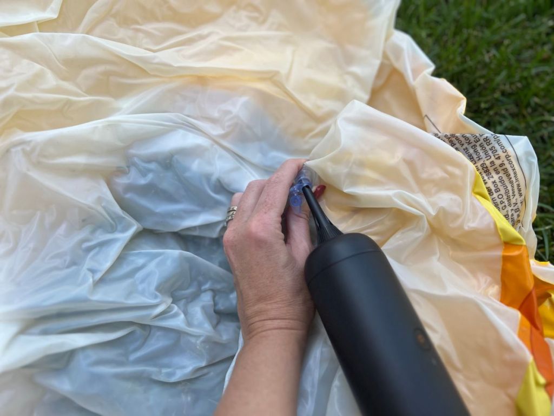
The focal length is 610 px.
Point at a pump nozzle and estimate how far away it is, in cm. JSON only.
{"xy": [320, 217], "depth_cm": 52.4}
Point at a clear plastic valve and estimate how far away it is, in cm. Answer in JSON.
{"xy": [300, 184], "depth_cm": 55.3}
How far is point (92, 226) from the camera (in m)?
0.564
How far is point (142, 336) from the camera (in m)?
0.544
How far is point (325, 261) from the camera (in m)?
0.474
